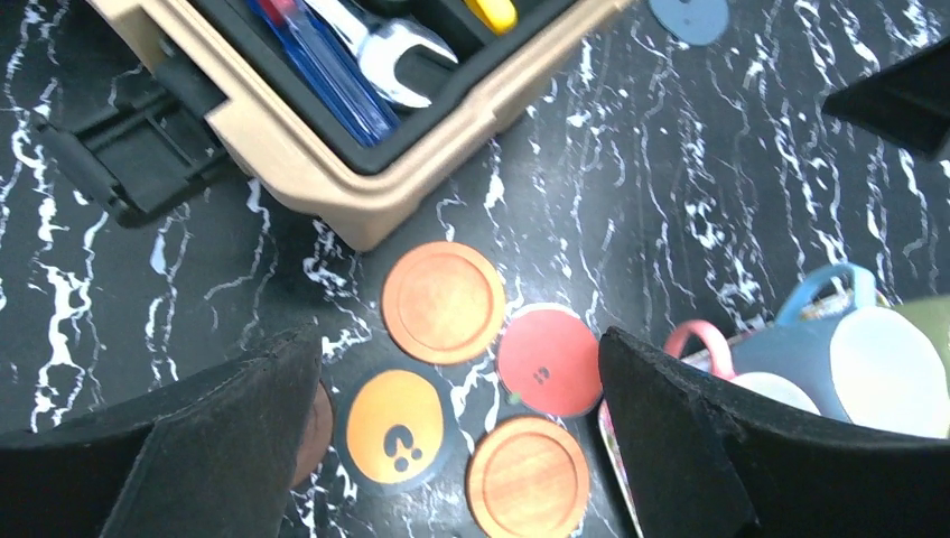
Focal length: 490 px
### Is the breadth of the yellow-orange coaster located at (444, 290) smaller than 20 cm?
yep

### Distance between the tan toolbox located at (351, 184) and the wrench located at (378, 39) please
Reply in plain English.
That's roughly 10.2 cm.

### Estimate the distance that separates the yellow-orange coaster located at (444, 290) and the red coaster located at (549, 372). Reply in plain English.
I get 10.0 cm.

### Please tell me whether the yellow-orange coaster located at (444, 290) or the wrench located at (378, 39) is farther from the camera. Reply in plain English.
It would be the yellow-orange coaster.

